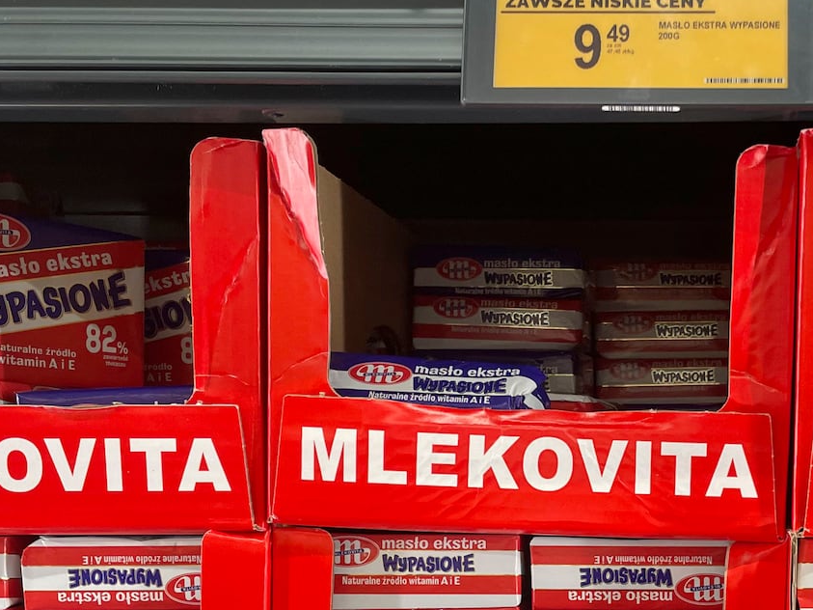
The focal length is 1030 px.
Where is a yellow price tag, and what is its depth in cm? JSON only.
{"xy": [640, 41], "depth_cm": 37.8}
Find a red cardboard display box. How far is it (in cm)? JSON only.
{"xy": [516, 445], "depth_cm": 40.5}
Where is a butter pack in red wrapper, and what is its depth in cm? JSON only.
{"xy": [22, 300], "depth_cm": 46.0}
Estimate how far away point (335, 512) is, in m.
0.408
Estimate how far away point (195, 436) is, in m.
0.405
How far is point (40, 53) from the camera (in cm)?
38.0
